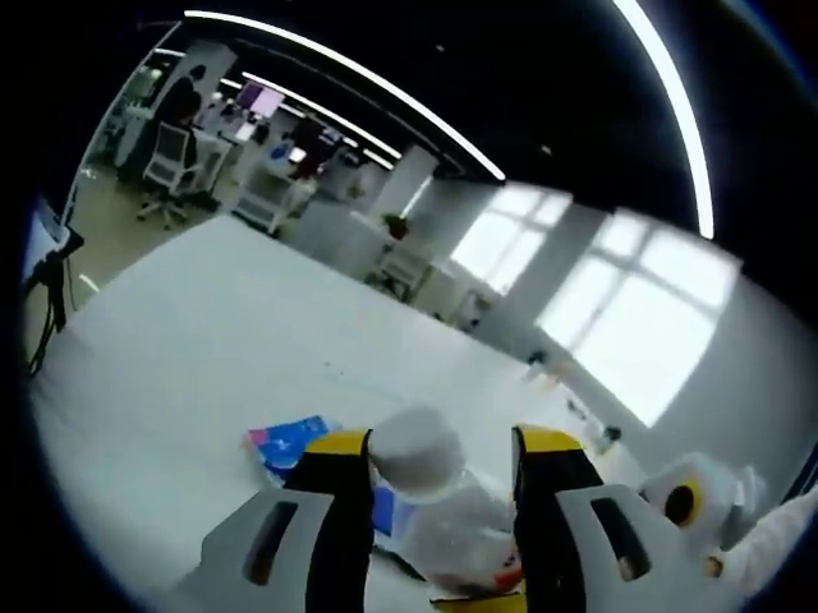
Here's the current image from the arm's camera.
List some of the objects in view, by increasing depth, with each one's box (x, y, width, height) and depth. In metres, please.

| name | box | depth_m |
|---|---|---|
| computer monitor | [234, 123, 23, 19] | 2.025 |
| white office chair | [368, 241, 63, 62] | 3.215 |
| green potted plant | [382, 213, 27, 27] | 3.369 |

